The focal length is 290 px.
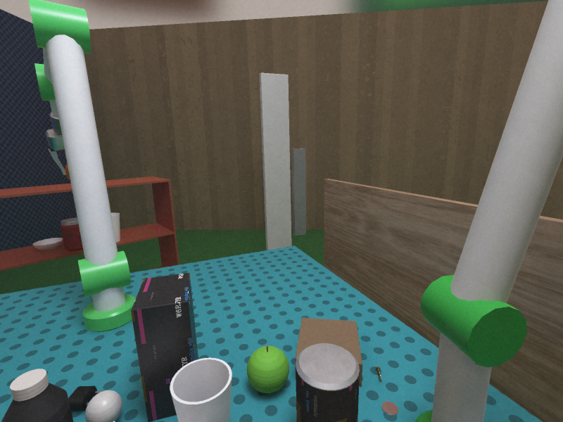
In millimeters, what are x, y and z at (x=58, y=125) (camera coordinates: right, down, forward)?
(-538, -206, 707)

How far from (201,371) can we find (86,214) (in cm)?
39.8

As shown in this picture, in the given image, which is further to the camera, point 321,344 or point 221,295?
point 221,295

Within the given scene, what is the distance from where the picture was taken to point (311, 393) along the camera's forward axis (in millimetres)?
319

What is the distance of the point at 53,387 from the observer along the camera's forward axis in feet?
1.081

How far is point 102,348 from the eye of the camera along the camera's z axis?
0.546 m

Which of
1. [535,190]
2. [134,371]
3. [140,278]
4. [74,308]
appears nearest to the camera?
[535,190]

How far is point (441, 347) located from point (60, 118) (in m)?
0.705

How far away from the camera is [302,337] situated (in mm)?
499

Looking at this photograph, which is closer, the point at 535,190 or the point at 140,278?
the point at 535,190

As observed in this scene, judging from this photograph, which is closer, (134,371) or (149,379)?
(149,379)

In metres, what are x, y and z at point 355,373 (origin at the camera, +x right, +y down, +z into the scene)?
(0.082, 0.181, 0.328)

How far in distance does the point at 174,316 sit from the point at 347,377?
220mm

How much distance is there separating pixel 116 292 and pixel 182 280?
27.4 cm

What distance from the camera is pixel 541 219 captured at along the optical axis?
46.9 cm

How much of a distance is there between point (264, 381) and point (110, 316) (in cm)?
36.9

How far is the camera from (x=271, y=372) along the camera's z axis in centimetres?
41.6

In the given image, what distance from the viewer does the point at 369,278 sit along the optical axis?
0.896 m

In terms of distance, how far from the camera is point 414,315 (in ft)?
2.433

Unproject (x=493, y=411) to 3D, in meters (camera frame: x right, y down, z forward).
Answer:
(0.288, 0.271, 0.398)

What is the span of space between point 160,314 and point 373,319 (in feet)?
1.413

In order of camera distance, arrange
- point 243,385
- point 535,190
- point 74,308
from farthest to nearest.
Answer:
point 74,308, point 243,385, point 535,190

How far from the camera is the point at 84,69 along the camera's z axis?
1.858 feet
